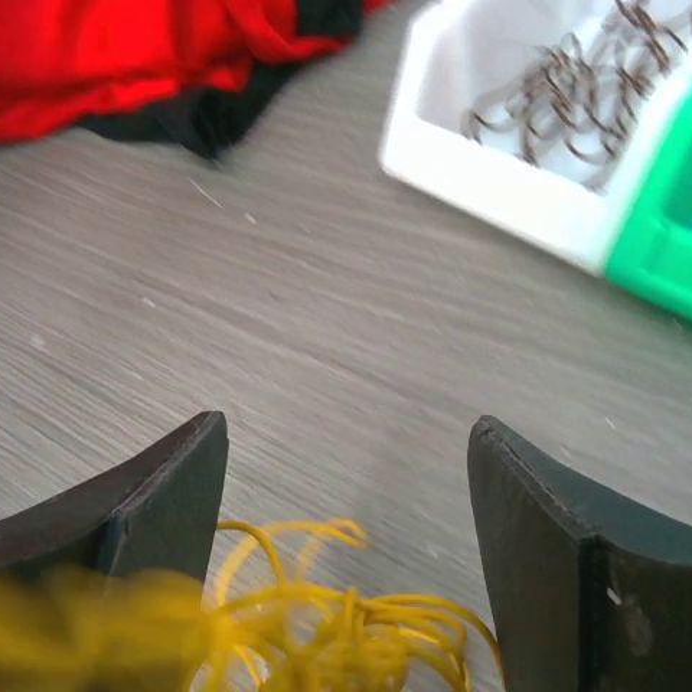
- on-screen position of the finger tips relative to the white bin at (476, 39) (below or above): below
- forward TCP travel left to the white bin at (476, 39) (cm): 22
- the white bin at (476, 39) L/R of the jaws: right
